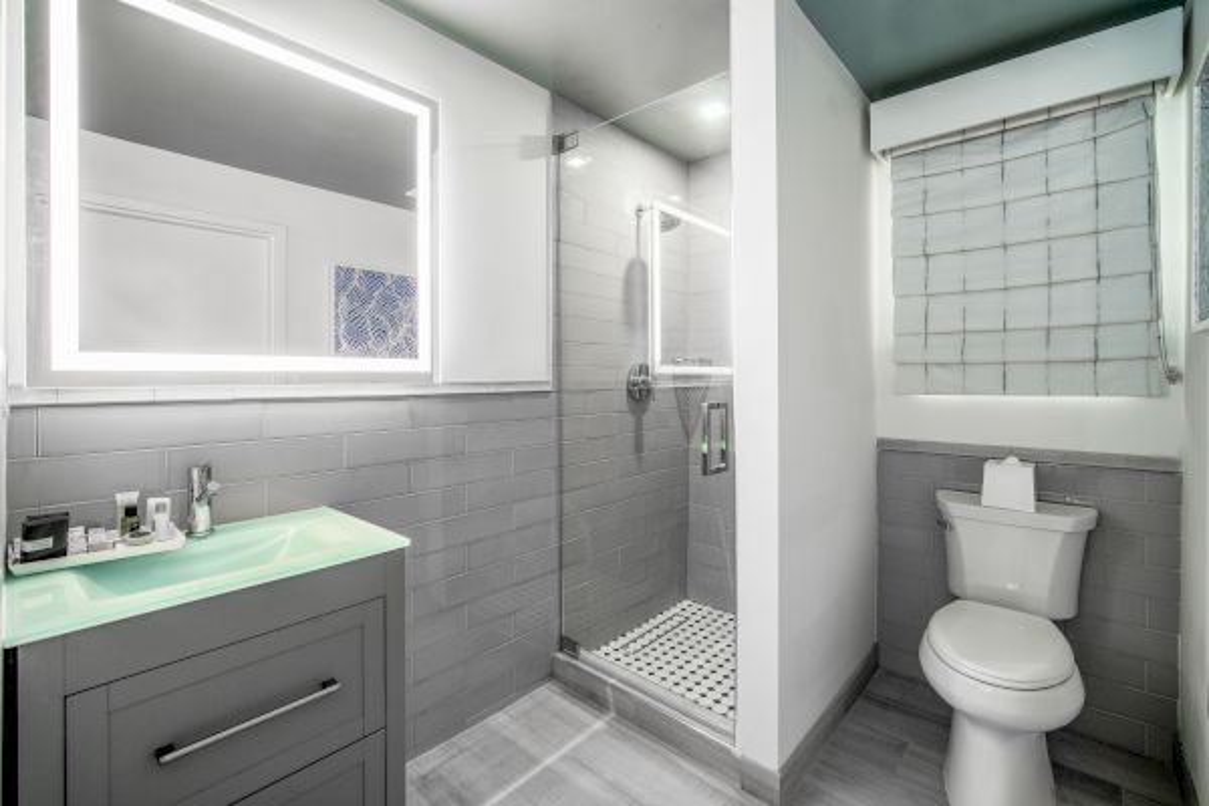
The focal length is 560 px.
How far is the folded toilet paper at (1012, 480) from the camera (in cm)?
195.1
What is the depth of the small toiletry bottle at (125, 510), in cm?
126.7
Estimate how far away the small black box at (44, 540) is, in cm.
112.8
